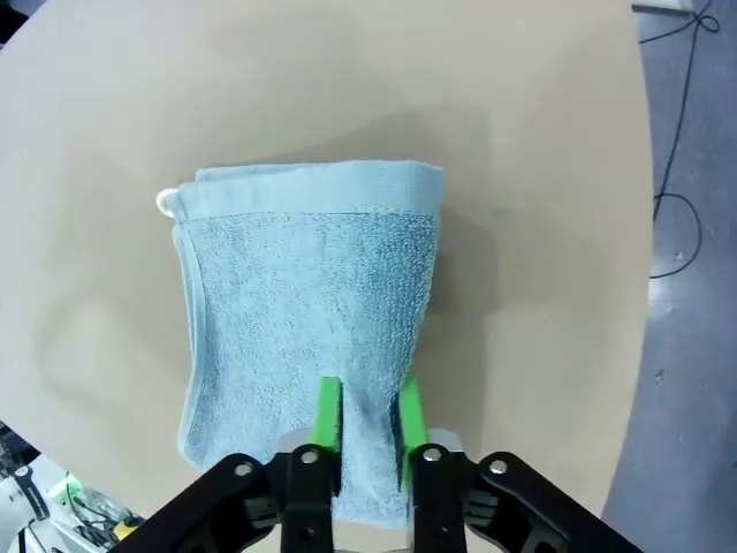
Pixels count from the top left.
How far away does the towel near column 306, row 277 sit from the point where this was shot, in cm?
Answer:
around 19.7 cm
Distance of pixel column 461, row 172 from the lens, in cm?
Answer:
around 18.7 cm
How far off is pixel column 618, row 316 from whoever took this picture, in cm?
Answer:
around 17.6 cm
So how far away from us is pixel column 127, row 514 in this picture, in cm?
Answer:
around 66.0 cm
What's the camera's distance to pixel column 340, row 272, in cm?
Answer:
around 18.6 cm
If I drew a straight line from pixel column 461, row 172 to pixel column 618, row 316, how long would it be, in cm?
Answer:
around 10.3 cm
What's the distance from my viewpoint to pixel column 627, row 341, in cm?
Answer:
around 17.7 cm
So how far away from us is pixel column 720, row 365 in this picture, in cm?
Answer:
around 88.4 cm
